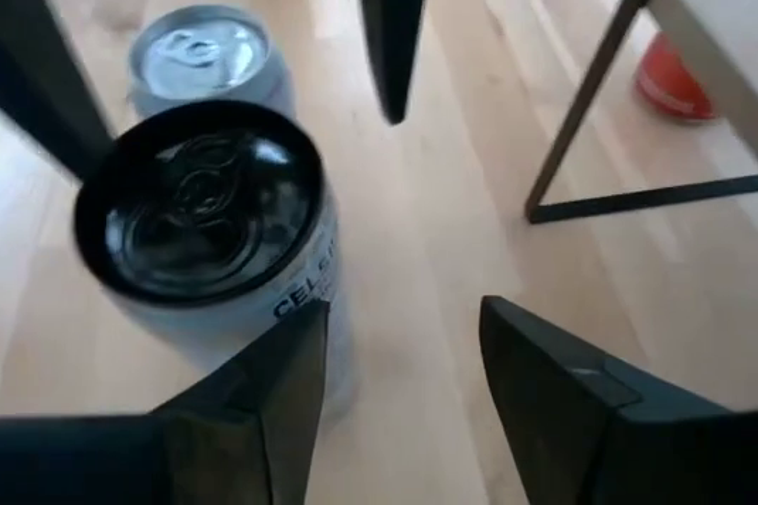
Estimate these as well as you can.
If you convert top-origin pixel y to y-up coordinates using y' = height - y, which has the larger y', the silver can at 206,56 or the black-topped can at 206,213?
the silver can

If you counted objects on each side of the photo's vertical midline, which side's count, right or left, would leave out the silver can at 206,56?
right

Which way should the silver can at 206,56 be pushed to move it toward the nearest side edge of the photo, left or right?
left

